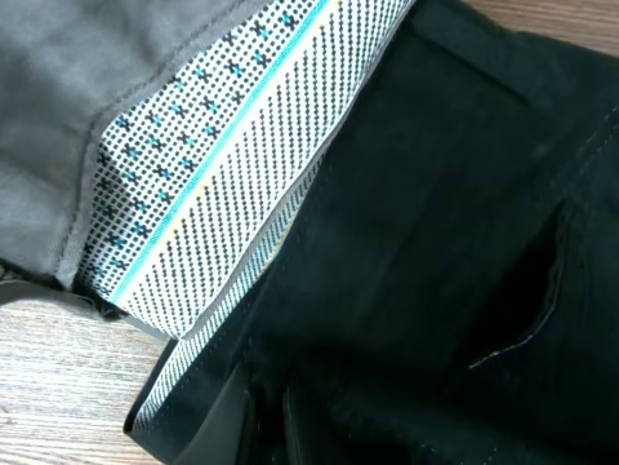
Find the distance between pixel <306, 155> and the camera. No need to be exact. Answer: 11 cm.
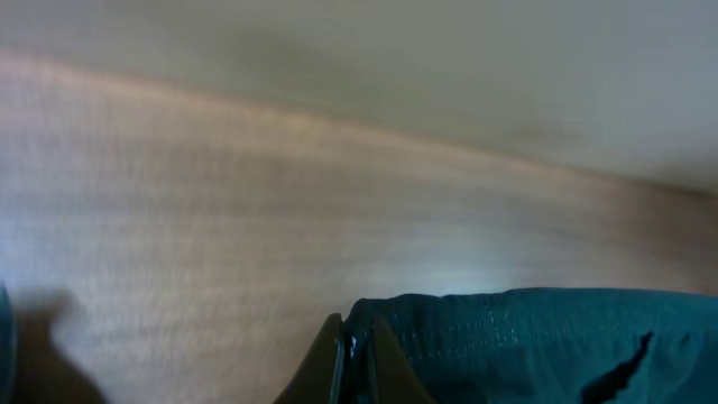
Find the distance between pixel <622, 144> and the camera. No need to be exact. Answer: 44 cm.
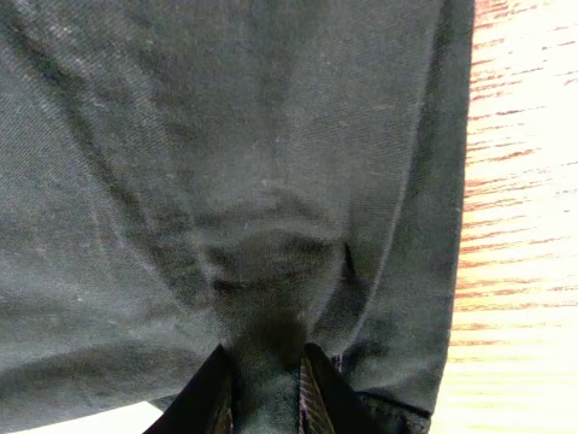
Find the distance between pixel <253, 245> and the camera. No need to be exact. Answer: 9 cm.
